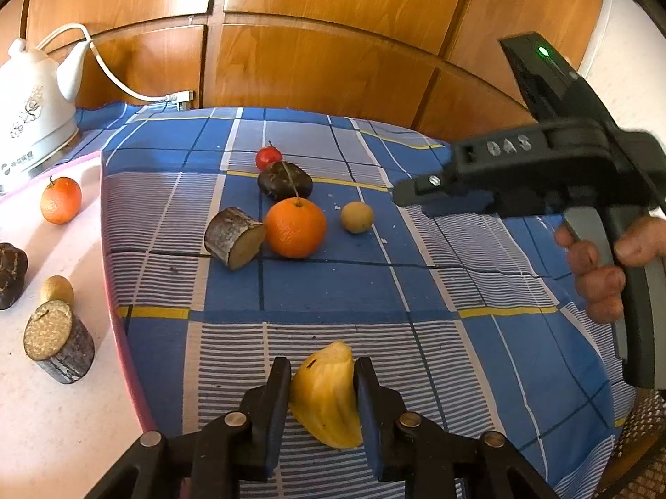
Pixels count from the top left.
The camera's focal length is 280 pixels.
From where the picture was taken, the dark brown fruit at (285, 179) is about 0.21 m away.
Going straight from the cherry tomato at (269, 156) to the small tan fruit at (356, 217) covers 0.11 m.
Seen from the camera, the small tan fruit at (356, 217) lies at a depth of 0.21 m.
For the small tan fruit at (356, 217), the width is 0.03 m.
